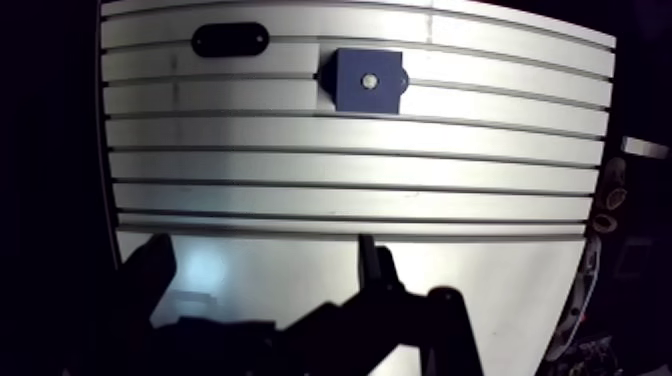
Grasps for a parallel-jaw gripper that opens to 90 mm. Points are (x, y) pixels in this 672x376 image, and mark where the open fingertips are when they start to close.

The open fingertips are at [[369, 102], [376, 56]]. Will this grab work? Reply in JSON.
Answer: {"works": false, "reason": "too_narrow"}

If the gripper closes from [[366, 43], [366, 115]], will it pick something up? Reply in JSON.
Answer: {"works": true}

